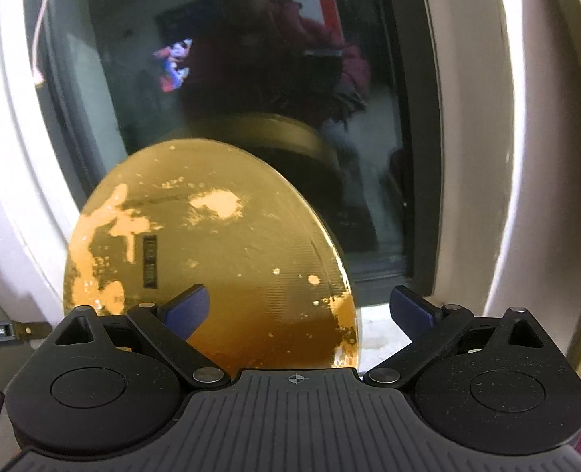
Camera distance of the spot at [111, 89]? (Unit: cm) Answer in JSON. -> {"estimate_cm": 27.6}
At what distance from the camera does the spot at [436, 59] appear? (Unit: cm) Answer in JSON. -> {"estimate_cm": 22.0}
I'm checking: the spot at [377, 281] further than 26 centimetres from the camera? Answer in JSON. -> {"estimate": true}
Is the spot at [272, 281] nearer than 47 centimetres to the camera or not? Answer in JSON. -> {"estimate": true}
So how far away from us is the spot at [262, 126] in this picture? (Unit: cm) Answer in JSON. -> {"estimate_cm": 29.6}
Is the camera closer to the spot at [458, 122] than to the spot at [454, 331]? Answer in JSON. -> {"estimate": false}
